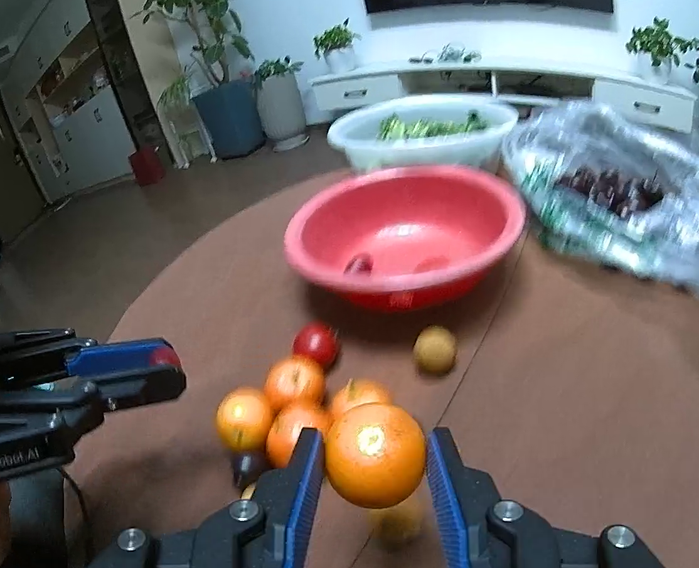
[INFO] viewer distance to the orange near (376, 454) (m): 0.10
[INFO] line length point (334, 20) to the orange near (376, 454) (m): 2.45
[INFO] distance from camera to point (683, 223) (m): 0.23
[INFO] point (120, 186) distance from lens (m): 3.25
